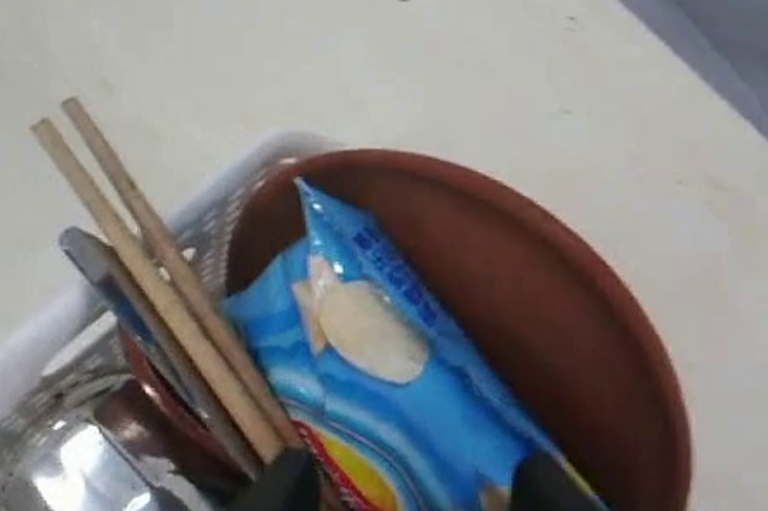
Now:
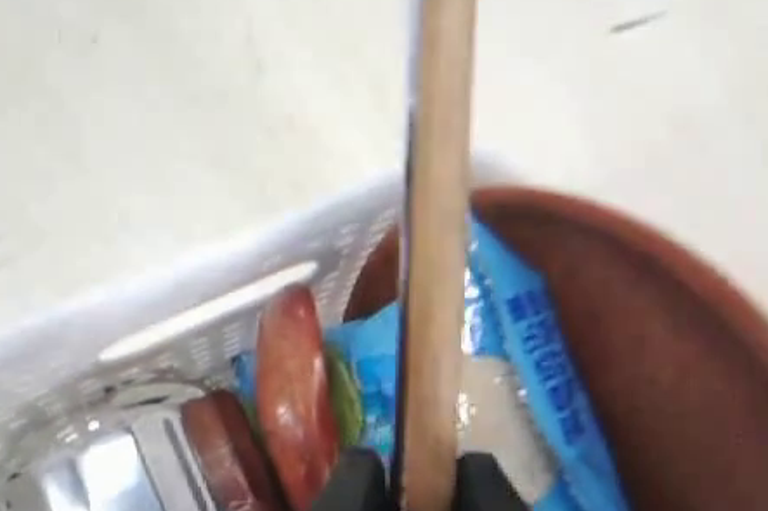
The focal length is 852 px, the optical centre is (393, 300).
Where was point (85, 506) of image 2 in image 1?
[73, 486]
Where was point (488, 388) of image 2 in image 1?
[360, 303]
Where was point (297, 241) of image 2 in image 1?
[181, 233]
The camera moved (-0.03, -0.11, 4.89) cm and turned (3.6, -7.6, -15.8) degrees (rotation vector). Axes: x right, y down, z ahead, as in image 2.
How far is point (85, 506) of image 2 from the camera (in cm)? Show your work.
In image 1: (73, 486)
Lens distortion: small
Corrected for the turn = (73, 486) rotated by (-3.6, 7.6, 15.8) degrees = (148, 456)
Parallax in x = 148 - 85 = 63 px
Pixels from centre = 148 - 393 = -245 px
Depth = (focal length · move right - pixels from centre · move ahead) / parallax = (852 · (-0.03) - (-245) · 4.89) / 63 = (-25.56 - (-1198.05)) / 63 = 1172.49 / 63 = 18.6 cm
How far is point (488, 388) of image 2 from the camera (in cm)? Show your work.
In image 1: (360, 303)
Lens distortion: small
Corrected for the turn = (360, 303) rotated by (-3.6, 7.6, 15.8) degrees = (465, 363)
Parallax in y = 363 - 388 = -25 px
Pixels from centre = 363 - 300 = 63 px
Depth = (focal length · move down - pixels from centre · move ahead) / parallax = (852 · (-0.11) - 63 · 4.89) / (-25) = (-93.72 - 308.07) / (-25) = -401.79 / (-25) = 16.1 cm
